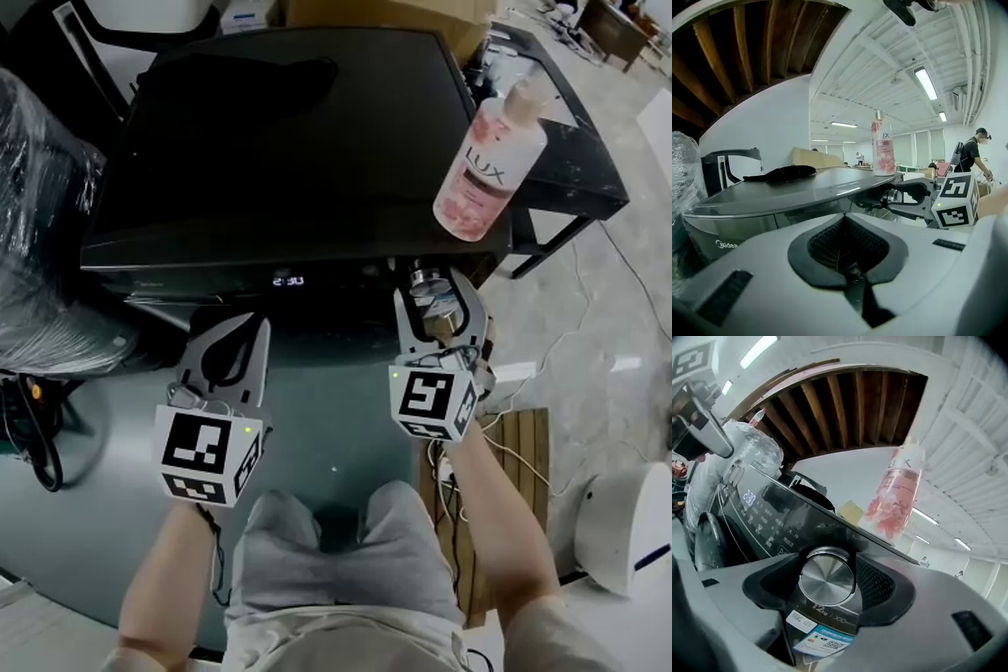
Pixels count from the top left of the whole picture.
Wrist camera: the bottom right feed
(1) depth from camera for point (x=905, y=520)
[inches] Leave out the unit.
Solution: 4.7
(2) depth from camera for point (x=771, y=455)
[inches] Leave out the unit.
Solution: 24.4
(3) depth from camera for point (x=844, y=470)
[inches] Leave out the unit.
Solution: 65.9
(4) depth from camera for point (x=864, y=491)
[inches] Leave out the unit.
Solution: 63.1
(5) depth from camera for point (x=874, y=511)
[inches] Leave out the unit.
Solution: 5.4
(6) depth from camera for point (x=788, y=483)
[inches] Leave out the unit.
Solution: 44.9
